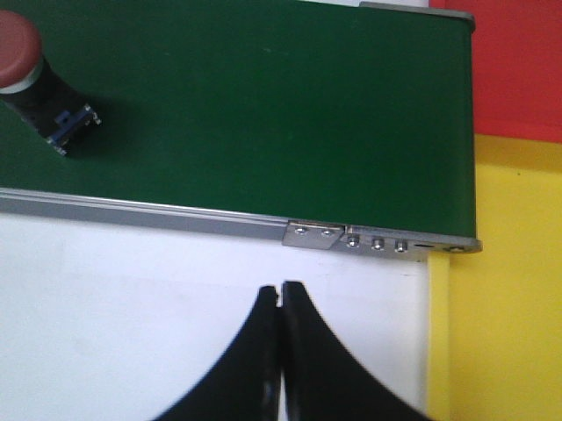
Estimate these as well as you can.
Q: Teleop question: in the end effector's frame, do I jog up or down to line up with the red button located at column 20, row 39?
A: You'd move up.
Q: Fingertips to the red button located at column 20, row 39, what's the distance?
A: 158 mm, roughly.
